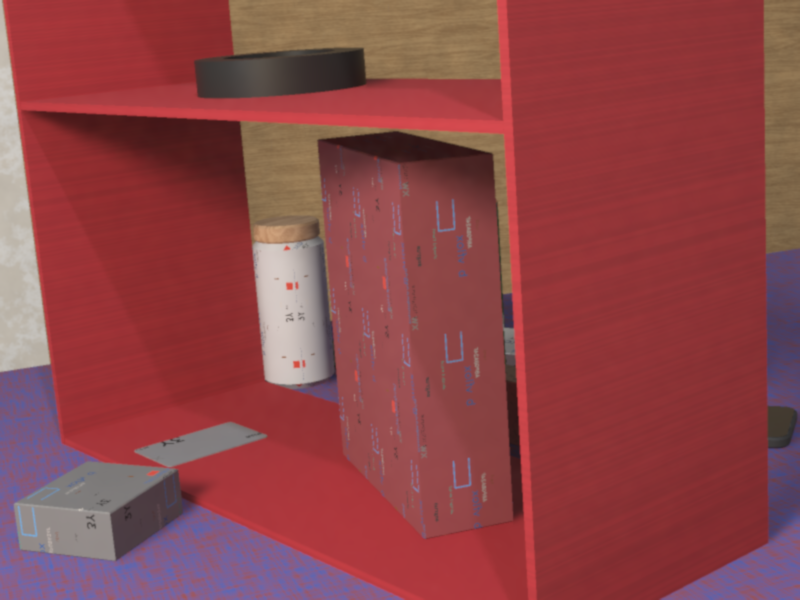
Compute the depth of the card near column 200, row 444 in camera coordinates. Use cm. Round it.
Around 101 centimetres
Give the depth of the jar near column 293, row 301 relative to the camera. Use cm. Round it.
Around 114 centimetres
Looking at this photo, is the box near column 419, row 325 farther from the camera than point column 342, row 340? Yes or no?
No
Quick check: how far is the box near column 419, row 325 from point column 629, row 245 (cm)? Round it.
Around 16 centimetres
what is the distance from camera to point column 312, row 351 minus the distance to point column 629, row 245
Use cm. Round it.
Around 48 centimetres
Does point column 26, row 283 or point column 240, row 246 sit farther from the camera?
Point column 26, row 283
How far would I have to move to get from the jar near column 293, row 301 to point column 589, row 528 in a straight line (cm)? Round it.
Around 51 centimetres
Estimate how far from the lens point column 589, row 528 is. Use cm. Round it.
Around 68 centimetres
